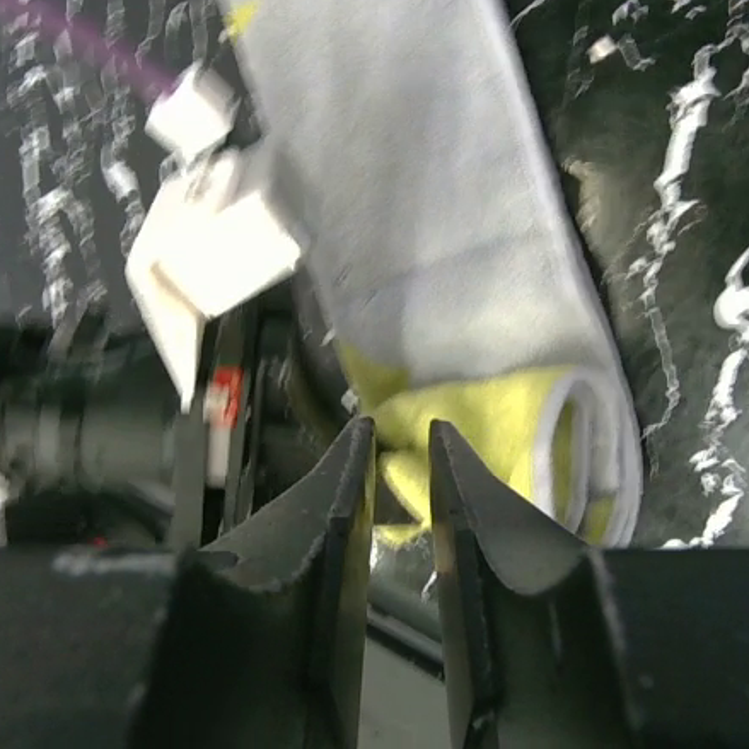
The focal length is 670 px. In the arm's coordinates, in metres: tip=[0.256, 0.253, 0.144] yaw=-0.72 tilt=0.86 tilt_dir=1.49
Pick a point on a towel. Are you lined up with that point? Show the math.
Towel: pixel (376, 50)
Going straight down, the gripper lands at: (587, 341)
Error right in the image ≈ -0.097 m
Error up in the image ≈ 0.112 m
Image right, in the arm's axes = (cos(yaw), sin(yaw)) = (cos(-0.72), sin(-0.72)) = (0.752, -0.659)
Image up, in the arm's axes = (-sin(yaw), cos(yaw)) = (0.659, 0.752)
Move = error right × image right + error up × image up = -0.097 × (0.752, -0.659) + 0.112 × (0.659, 0.752) = (0.001, 0.148) m
Target = tip + move = (0.256, 0.253) + (0.001, 0.148) = (0.257, 0.401) m
Length of the move = √(0.001² + 0.148²) = 0.148 m
Lined up (within 0.02 m)? 0.148 ≥ 0.02, so no
